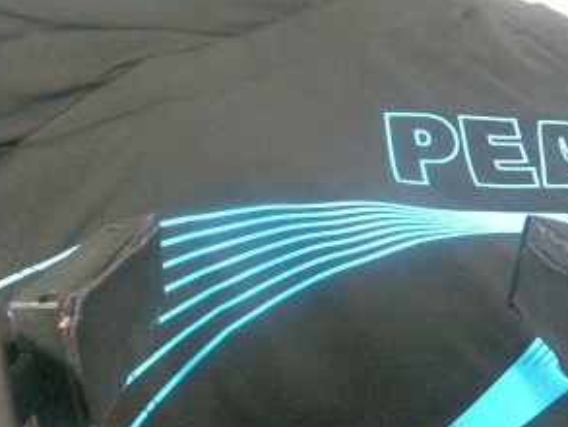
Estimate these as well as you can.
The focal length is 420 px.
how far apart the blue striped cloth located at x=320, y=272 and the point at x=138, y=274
7.1 centimetres
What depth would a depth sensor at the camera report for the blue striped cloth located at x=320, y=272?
14.0 centimetres
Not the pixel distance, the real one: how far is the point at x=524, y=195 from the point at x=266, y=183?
10.8 centimetres
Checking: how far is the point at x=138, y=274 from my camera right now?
8.3 centimetres
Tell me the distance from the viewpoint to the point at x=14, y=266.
12.7 centimetres
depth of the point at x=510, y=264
15.0 centimetres
